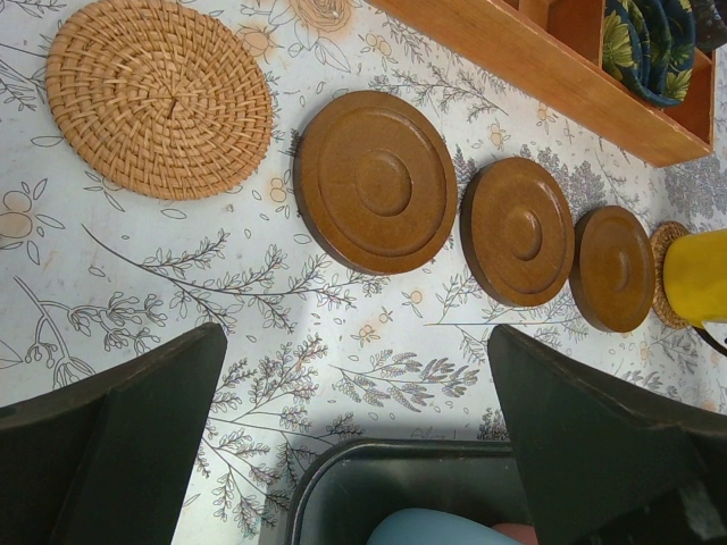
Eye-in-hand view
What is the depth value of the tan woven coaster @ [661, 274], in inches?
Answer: Around 16.3 inches
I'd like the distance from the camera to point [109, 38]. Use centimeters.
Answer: Around 19.5 centimeters
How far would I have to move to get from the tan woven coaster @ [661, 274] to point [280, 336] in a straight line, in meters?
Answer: Around 0.375 meters
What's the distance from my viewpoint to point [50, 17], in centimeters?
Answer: Around 19.1 centimeters
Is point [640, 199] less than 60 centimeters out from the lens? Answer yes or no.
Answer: Yes
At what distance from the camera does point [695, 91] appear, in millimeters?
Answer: Around 408 millimeters
